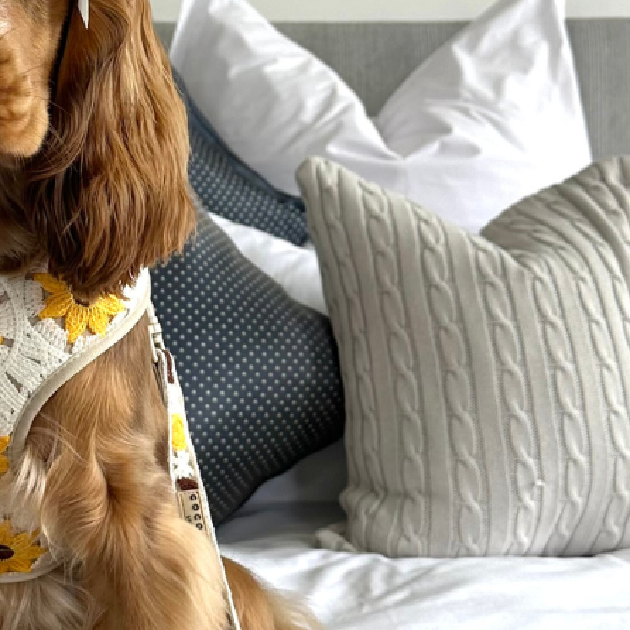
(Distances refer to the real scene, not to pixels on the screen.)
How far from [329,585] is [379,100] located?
1255mm

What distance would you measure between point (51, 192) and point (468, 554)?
95cm

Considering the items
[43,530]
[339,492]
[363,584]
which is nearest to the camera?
[43,530]

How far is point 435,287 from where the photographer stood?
6.32 feet

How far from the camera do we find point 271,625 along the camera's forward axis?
1.30 m

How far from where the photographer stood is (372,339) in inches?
76.6

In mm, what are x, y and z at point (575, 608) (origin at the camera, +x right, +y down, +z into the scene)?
(292, 331, 1610)

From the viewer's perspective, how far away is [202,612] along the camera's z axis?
113 cm

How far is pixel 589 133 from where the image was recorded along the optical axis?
111 inches

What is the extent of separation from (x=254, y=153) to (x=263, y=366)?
2.01 feet

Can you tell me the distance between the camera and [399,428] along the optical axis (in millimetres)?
1915

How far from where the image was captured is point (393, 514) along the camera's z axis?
189 centimetres

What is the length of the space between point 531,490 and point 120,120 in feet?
3.03

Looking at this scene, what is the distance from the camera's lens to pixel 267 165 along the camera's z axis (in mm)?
2498

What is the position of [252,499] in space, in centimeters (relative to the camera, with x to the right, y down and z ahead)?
(-10, 29, 223)

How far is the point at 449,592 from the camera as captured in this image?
1663mm

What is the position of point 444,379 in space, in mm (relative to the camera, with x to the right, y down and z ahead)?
(170, 86, 1899)

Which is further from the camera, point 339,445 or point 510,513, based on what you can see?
point 339,445

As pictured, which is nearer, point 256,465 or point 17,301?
point 17,301

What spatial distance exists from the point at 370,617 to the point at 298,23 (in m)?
1.50

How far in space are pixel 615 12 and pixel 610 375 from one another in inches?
49.0

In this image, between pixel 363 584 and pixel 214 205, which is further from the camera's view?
pixel 214 205

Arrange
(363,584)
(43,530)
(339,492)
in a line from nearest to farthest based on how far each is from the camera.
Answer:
(43,530), (363,584), (339,492)
